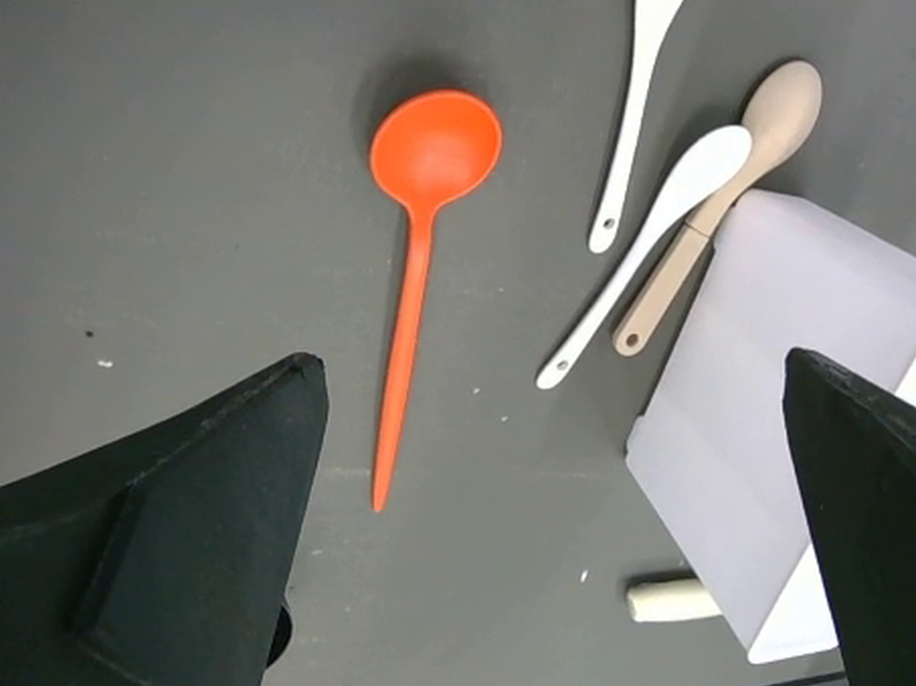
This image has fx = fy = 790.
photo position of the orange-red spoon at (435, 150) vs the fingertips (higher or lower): Higher.
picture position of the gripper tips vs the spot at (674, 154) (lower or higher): Lower.
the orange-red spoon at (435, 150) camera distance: 10 inches.
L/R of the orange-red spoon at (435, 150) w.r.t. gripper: Left.
